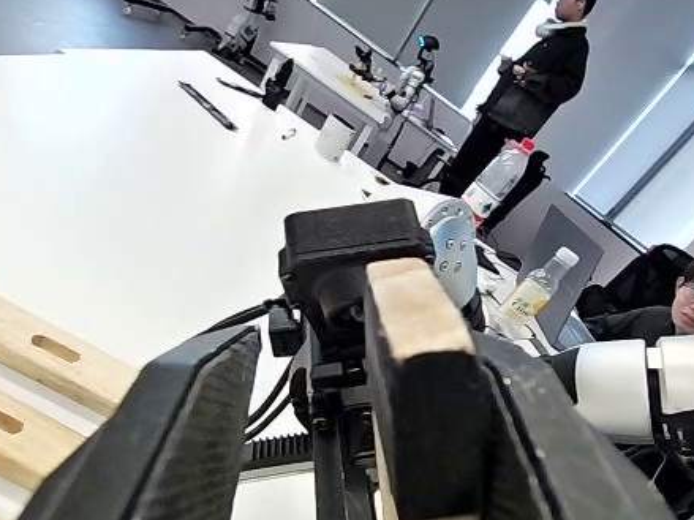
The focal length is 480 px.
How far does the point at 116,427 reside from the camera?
0.201 ft

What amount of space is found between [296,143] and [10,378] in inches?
39.96

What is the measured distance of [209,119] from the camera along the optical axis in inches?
39.06

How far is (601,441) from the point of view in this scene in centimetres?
5.8

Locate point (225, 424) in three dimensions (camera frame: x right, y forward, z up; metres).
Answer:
(-0.020, 0.076, -0.027)

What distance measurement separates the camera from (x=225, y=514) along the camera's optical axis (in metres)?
0.075

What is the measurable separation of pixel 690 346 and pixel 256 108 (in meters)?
1.205

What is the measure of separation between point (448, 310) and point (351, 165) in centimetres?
137.1

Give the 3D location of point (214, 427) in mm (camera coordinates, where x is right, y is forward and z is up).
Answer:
(-20, 71, -26)

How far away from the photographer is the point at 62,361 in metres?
0.324

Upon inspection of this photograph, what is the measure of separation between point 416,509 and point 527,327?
1015 mm

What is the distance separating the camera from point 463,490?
0.063 metres

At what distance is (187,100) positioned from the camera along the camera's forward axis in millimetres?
1013

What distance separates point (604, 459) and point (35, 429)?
1.019 ft

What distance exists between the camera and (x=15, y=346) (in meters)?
0.314

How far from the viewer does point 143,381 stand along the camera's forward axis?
70 mm

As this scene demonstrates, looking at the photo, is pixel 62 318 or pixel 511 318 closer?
pixel 62 318

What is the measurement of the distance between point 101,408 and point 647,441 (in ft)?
1.170

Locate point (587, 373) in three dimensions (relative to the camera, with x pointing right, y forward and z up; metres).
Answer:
(0.158, 0.305, -0.075)
